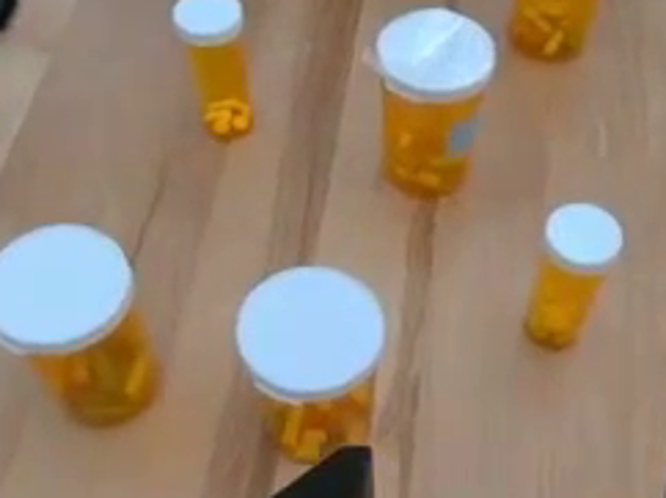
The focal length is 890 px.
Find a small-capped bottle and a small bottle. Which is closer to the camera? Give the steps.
Small-capped bottle: at (205, 15), depth ≈ 34.8 cm
Small bottle: at (59, 279), depth ≈ 27.8 cm
Compare the depths: 27.8 < 34.8
Closer: small bottle
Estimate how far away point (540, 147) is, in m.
0.404
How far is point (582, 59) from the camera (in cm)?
43.5
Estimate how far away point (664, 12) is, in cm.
45.6
